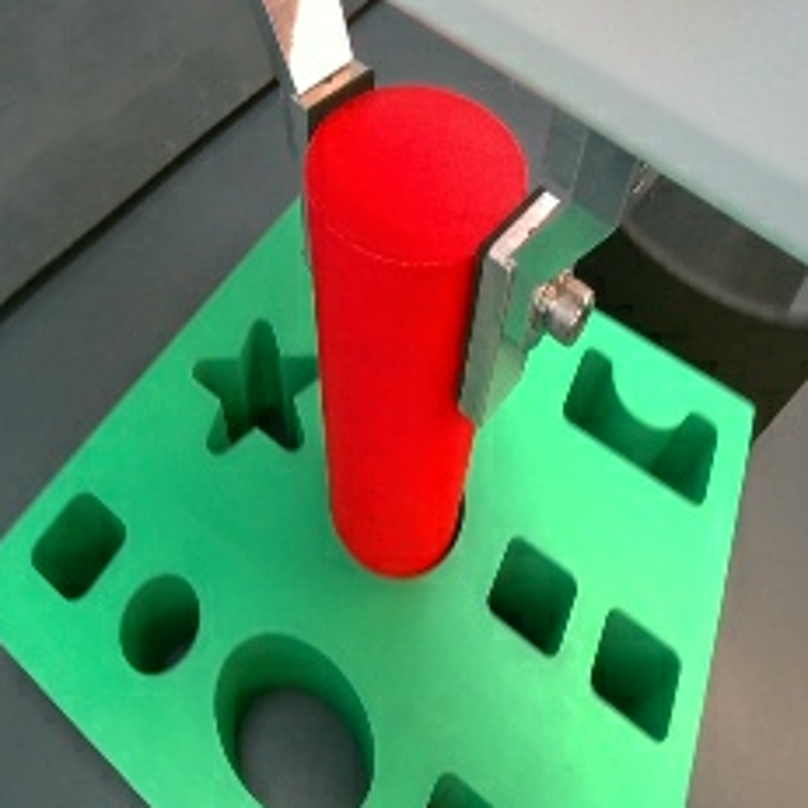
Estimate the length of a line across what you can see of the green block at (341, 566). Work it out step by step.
Physical span ≈ 24.0 cm
Endpoints: (63, 472), (705, 691)
Apparent span = √((705 − 63)² + (691 − 472)²) = 678 px
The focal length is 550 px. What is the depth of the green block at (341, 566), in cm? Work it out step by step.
Distance = focal length × physical span ÷ apparent span = 550 × 24.0 ÷ 678 = 19.5 cm
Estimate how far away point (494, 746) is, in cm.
17.4
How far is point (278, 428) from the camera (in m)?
0.28
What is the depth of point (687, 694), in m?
0.18
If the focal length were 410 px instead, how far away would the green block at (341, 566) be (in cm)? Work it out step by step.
Distance = focal length × physical span ÷ apparent span = 410 × 24.0 ÷ 678 = 14.5 cm
